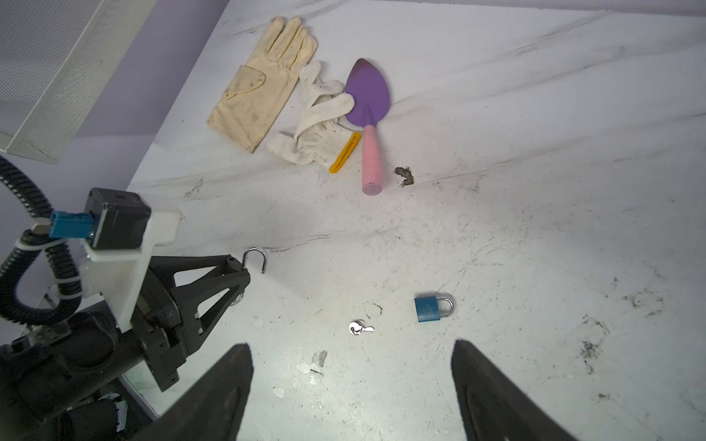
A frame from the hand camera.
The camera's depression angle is 69 degrees.
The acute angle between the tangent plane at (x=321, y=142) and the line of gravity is 87 degrees.
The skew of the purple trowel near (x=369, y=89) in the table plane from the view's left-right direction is 87 degrees.
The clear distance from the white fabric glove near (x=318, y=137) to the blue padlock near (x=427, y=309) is 20.8 cm.
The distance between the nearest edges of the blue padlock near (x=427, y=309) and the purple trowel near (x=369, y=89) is 12.5 cm.
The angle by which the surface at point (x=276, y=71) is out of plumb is 81 degrees.
